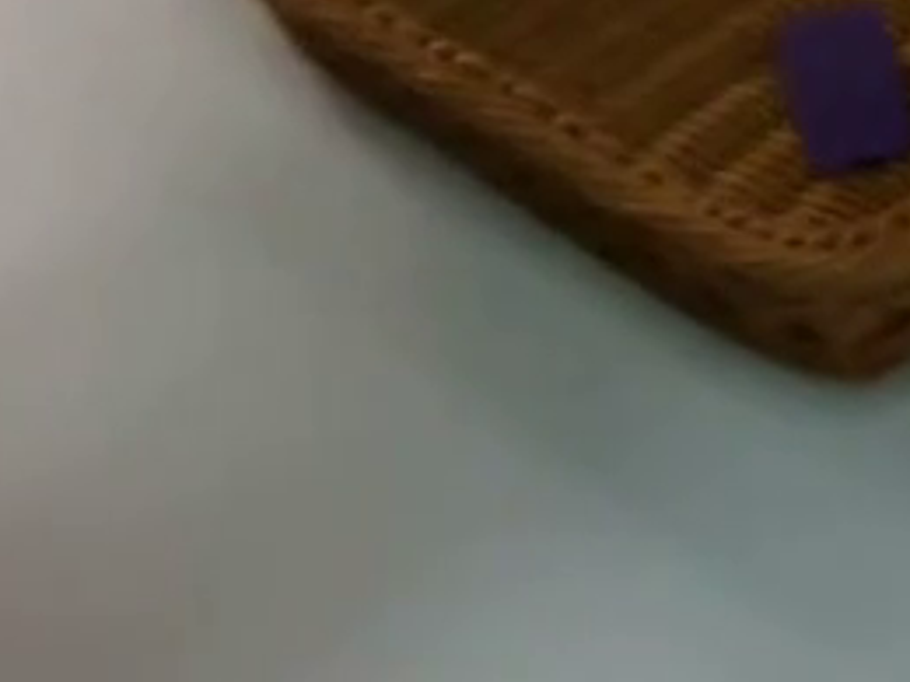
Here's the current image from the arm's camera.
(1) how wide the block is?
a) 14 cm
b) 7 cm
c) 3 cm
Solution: c)
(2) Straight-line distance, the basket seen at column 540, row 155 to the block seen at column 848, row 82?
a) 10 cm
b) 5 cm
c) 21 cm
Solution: a)
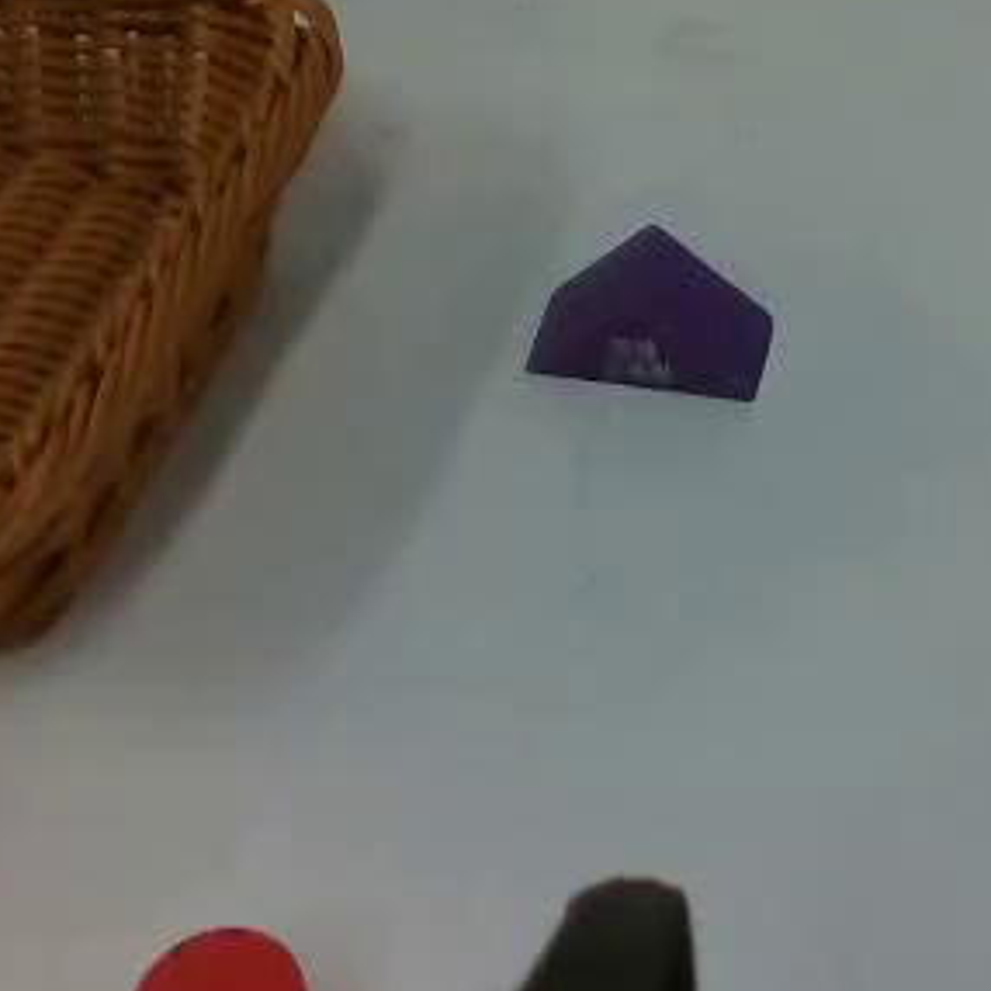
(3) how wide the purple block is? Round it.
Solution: 4 cm
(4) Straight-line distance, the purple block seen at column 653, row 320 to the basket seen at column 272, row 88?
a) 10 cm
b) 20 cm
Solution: a)
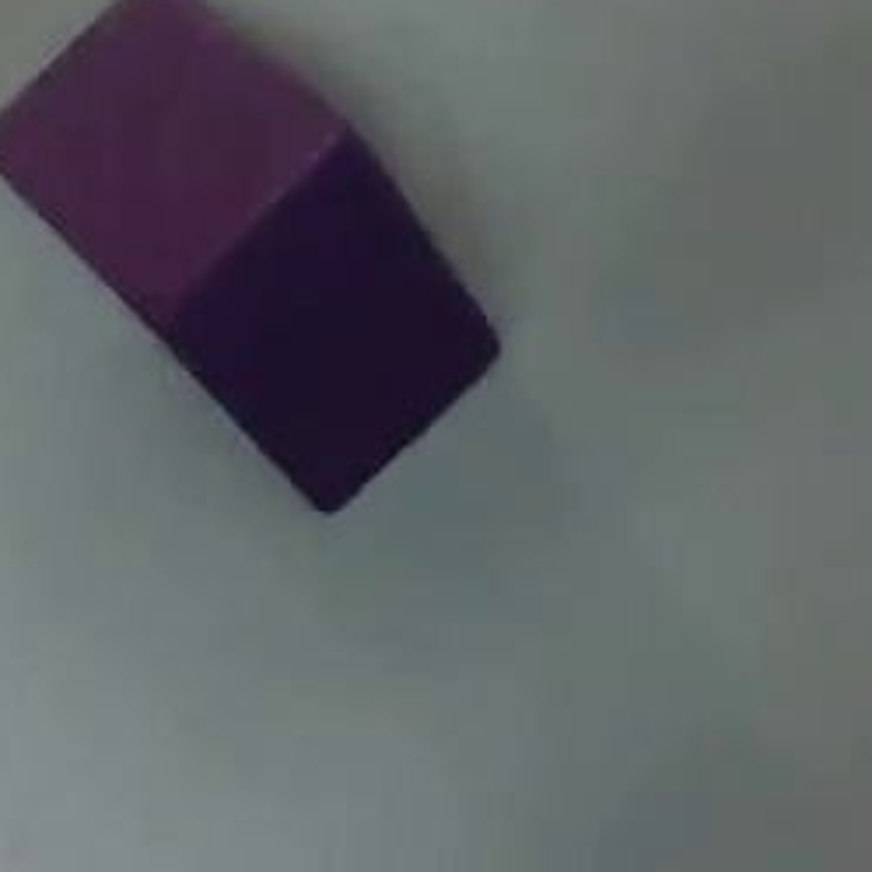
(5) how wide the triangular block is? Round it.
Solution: 3 cm
